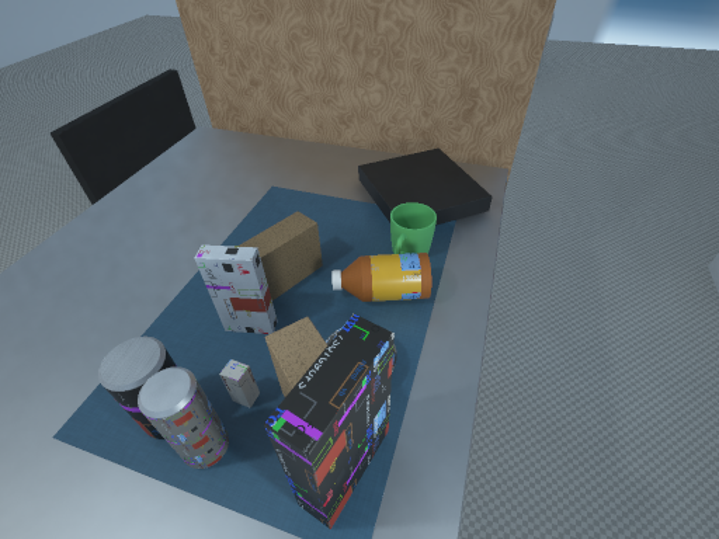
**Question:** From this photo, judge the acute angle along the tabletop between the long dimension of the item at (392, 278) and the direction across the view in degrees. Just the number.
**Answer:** 3

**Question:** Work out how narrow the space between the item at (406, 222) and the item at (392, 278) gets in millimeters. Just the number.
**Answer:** 9

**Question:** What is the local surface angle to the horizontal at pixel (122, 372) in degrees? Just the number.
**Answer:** 0

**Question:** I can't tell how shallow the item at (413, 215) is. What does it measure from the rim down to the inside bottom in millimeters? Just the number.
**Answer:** 69

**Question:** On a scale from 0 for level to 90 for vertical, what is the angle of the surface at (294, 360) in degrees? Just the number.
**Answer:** 0

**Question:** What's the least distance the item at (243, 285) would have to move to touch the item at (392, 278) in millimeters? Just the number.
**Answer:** 91

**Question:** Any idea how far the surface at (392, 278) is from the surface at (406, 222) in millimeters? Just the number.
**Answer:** 166

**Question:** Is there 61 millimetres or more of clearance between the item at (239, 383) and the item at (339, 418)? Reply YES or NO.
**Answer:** YES.

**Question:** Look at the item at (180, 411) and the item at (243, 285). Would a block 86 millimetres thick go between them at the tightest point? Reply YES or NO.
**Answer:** YES.

